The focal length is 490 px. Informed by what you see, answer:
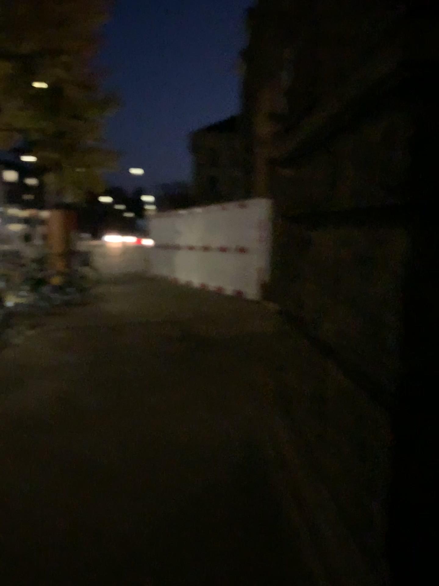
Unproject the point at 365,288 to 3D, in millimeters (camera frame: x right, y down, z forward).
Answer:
(465, 6, 1562)

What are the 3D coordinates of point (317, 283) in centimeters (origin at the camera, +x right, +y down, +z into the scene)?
(43, -1, 216)

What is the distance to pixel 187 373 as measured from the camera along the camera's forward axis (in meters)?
4.88

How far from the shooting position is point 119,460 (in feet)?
9.66

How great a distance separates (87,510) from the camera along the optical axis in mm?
2400

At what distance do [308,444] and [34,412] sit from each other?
2345 millimetres

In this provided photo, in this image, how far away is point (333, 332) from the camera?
190 cm

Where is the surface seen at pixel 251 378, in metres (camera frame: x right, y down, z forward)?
(0.31, 0.87, 4.73)

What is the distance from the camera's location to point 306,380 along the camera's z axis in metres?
2.38

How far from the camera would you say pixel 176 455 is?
301 cm

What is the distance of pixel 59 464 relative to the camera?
289 centimetres

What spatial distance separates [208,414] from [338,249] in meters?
2.21

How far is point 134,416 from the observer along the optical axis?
3.66 meters

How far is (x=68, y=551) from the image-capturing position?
2090 mm
